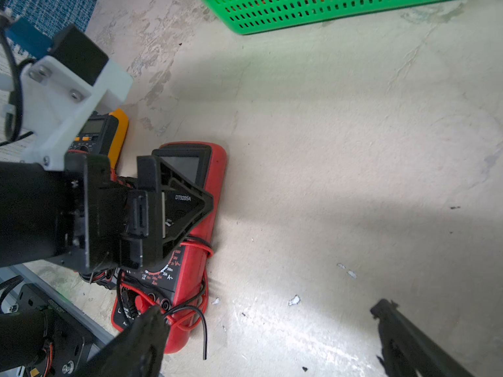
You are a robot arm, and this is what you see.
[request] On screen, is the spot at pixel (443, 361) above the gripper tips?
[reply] no
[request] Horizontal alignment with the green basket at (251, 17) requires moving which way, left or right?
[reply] left
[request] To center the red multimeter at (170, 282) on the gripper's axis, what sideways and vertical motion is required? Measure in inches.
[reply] left by 3.6 in, down by 2.7 in
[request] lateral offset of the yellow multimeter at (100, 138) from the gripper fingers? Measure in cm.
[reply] left by 24.0 cm
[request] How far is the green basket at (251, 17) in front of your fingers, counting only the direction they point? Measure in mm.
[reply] 237 mm
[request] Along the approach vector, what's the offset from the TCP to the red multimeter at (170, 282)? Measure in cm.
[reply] 8.2 cm
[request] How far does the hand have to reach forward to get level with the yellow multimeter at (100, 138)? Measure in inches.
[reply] 9.6 in
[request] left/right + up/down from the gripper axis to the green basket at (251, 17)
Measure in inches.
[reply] left by 0.9 in, up by 5.6 in
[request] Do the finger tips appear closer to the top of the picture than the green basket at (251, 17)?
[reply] no
